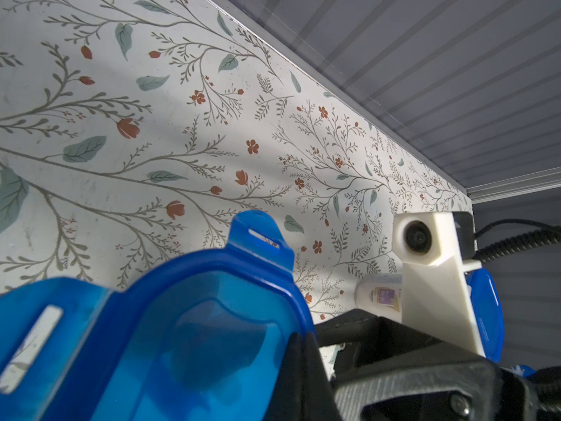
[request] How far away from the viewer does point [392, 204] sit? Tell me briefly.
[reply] About 42.1cm from the camera.
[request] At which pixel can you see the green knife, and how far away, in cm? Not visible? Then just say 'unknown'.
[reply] unknown
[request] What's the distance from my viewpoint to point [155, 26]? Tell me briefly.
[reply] That's 24.0cm.
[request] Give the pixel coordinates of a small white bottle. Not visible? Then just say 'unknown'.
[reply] [379, 295]
